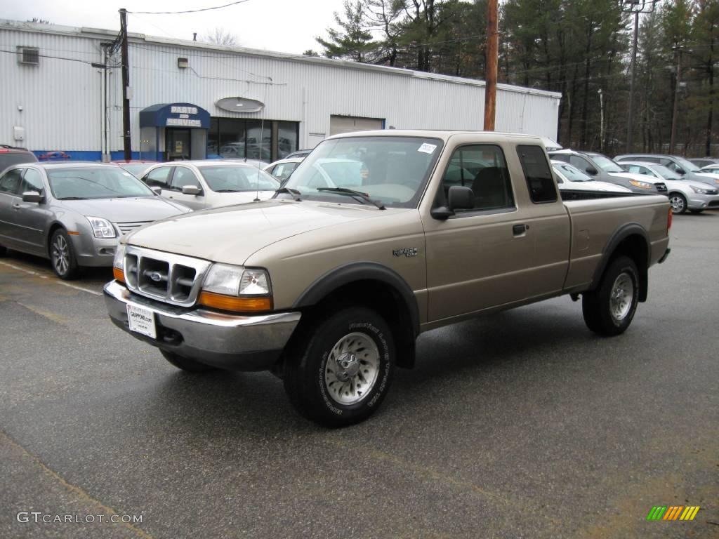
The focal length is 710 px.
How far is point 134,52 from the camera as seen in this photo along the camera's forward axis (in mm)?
26812

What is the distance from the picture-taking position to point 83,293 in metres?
8.56

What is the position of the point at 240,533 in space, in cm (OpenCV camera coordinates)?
(-53, 118, 317)

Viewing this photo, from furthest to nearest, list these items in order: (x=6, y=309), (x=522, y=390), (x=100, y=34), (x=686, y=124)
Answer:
1. (x=686, y=124)
2. (x=100, y=34)
3. (x=6, y=309)
4. (x=522, y=390)

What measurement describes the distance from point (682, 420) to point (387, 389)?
6.38ft

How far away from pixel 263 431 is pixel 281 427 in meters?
0.13

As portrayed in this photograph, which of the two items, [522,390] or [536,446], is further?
[522,390]

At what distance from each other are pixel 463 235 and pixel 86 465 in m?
2.83

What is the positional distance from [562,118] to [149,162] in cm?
5542

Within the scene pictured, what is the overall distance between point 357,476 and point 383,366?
3.01 ft

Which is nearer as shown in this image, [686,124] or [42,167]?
[42,167]

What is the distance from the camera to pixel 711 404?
195 inches

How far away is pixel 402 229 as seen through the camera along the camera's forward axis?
182 inches

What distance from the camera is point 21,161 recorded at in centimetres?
1383

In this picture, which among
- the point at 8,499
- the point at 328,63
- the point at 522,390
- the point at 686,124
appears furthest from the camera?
the point at 686,124

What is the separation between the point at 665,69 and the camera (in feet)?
189

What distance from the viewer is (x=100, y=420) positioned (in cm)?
445

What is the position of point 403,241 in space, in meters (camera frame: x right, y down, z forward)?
(0.29, -0.18, 4.61)

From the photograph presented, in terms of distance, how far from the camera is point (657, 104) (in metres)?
66.8

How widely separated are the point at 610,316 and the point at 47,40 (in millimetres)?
24348

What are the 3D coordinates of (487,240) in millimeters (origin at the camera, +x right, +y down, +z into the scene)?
(938, -213, 5195)

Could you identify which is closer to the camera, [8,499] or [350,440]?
[8,499]

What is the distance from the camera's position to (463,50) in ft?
179
